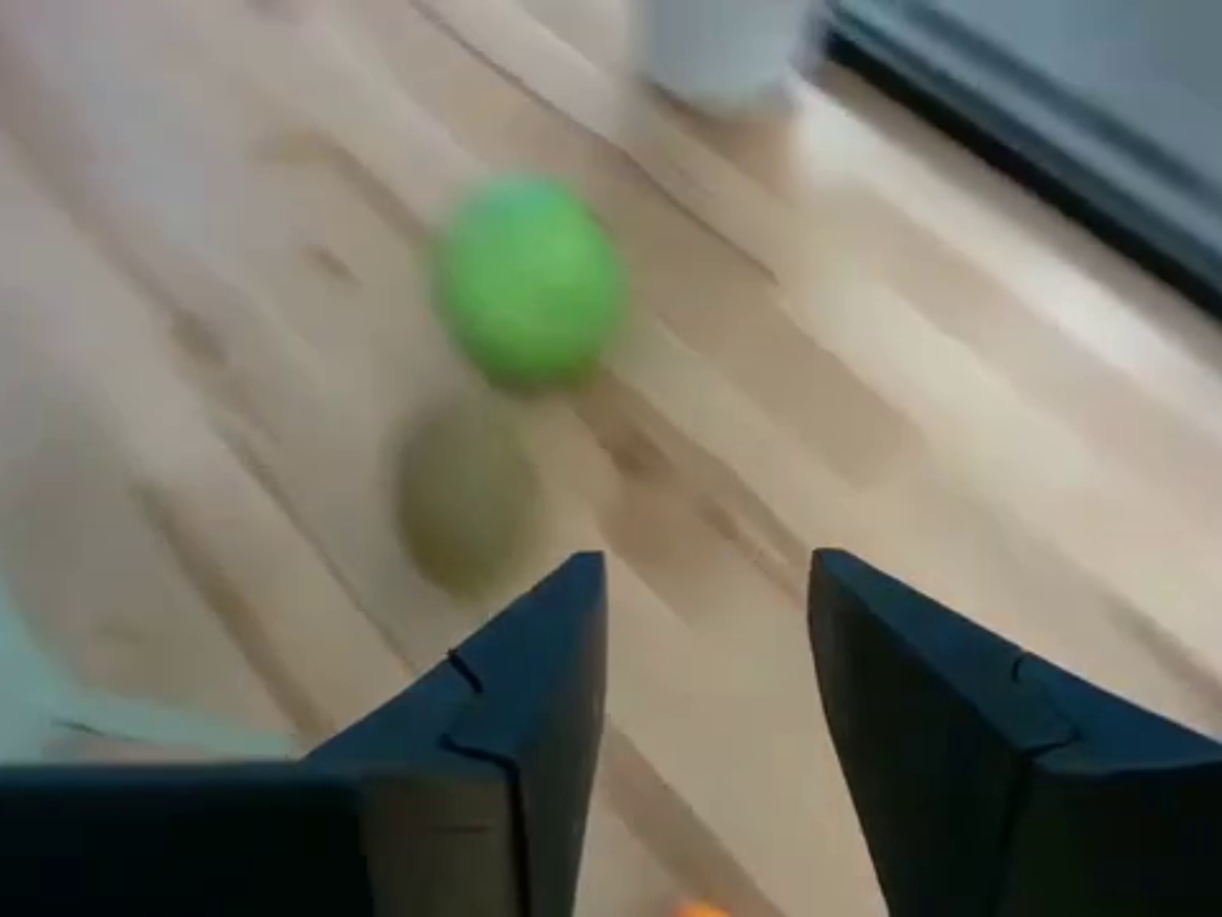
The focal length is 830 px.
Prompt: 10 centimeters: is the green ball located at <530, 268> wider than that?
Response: no

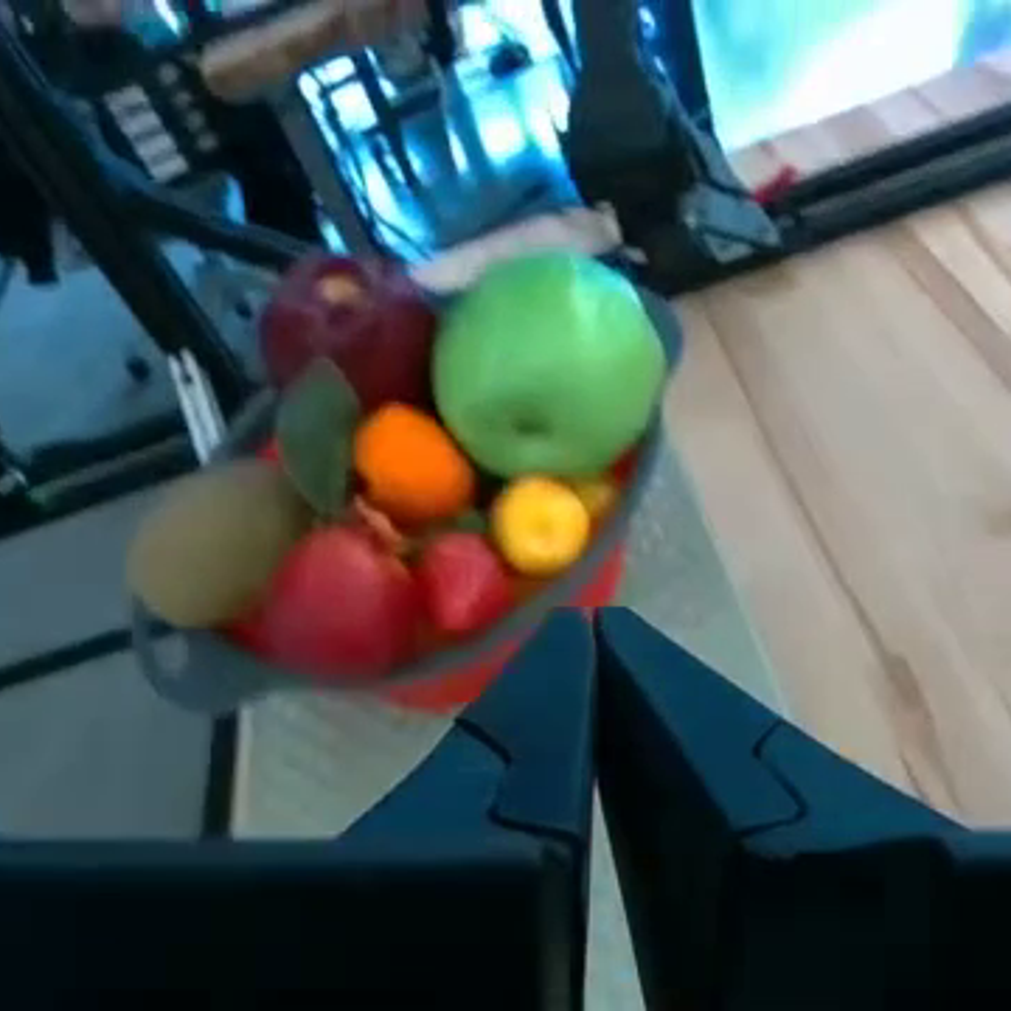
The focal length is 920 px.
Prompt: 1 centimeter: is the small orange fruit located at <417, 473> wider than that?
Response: yes

